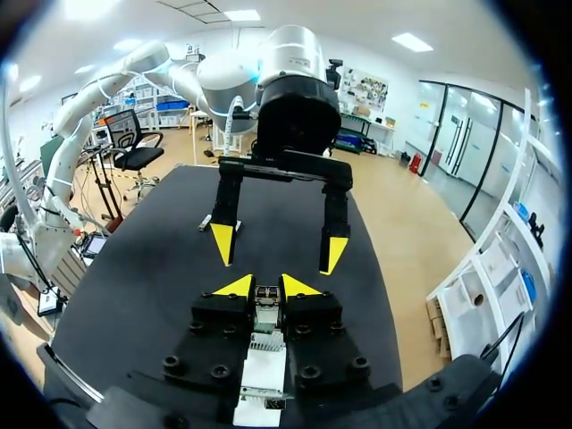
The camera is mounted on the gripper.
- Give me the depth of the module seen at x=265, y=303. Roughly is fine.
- The range from the camera to the module seen at x=265, y=303 is 97 millimetres.
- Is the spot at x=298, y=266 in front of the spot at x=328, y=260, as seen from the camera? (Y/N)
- N
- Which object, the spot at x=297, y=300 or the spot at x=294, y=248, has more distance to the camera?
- Of the two, the spot at x=297, y=300 and the spot at x=294, y=248, the farther is the spot at x=294, y=248.
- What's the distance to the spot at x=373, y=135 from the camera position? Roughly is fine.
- The spot at x=373, y=135 lies at roughly 3440 millimetres from the camera.
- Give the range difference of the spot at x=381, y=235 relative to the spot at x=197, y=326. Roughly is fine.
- The front-to-back separation from the spot at x=197, y=326 back to the spot at x=381, y=235 is 1501 millimetres.
